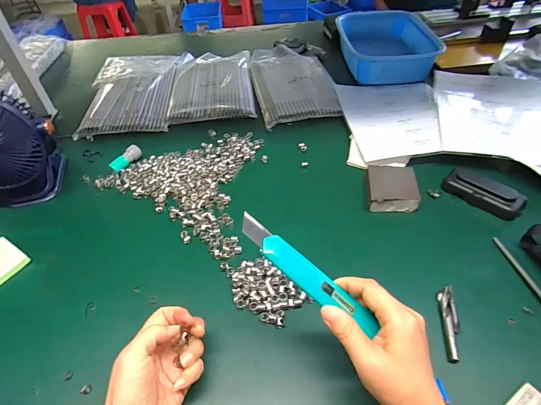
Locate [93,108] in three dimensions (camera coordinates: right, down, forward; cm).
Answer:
(-39.2, -21.0, 74.3)

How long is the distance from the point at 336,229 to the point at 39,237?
44.5cm

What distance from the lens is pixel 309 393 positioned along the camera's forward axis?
1.067 ft

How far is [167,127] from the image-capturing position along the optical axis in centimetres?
69.1

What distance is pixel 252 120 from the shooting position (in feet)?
2.284

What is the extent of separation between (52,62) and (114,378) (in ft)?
3.351

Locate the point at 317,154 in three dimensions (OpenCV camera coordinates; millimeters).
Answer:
(85, -88, 608)

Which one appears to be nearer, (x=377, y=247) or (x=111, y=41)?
(x=377, y=247)

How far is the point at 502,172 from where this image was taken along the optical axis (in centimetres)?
55.5

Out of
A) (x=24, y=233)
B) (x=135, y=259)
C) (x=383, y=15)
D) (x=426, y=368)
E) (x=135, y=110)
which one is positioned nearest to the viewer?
(x=426, y=368)

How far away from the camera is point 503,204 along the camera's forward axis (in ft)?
1.567

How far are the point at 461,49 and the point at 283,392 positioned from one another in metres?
1.001

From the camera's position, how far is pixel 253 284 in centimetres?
40.7

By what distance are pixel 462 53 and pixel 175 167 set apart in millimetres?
858

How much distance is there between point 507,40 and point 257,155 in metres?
0.789

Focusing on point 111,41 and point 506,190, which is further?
point 111,41

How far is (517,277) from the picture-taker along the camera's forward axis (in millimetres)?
409

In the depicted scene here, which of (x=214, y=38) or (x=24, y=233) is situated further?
(x=214, y=38)

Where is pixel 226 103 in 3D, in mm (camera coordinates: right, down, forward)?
(-96, -215, 728)

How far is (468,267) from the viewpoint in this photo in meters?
0.426

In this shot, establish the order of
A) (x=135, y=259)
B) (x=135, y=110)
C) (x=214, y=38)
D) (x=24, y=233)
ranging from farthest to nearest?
1. (x=214, y=38)
2. (x=135, y=110)
3. (x=24, y=233)
4. (x=135, y=259)

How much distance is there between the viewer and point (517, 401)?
31.4 centimetres

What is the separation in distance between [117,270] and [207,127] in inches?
13.93
